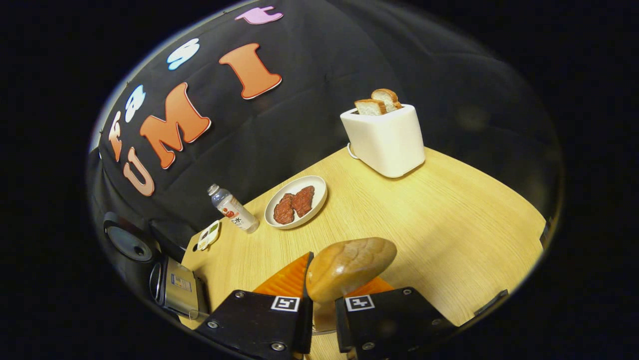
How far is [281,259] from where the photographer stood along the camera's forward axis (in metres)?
0.31

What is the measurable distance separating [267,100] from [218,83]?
0.763 feet

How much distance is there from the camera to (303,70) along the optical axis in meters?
0.46

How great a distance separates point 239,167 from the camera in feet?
1.96

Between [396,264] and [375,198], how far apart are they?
171mm

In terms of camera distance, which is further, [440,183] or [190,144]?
[190,144]

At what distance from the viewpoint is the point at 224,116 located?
0.48m

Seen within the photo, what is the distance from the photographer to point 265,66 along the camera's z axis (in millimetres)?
416

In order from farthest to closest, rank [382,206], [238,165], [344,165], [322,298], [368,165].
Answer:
[238,165] → [344,165] → [368,165] → [382,206] → [322,298]

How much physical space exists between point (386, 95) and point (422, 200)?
252 mm

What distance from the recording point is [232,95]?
446 millimetres

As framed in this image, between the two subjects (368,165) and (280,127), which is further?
(280,127)

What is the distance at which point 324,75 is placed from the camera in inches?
18.99

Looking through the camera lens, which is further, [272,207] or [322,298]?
[272,207]

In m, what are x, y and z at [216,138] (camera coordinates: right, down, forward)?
(-0.403, -0.200, 0.512)

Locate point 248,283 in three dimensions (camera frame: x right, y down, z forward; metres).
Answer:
(-0.165, 0.262, 0.276)

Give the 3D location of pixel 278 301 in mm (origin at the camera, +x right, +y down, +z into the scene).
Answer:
(-23, 74, 64)

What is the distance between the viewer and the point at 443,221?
7.96 inches

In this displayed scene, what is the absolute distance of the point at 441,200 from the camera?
0.23m

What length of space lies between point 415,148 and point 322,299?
0.34 metres

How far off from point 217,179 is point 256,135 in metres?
0.28

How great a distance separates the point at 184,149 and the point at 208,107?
0.23 metres

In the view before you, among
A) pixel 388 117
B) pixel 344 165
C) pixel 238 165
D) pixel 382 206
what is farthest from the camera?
pixel 238 165
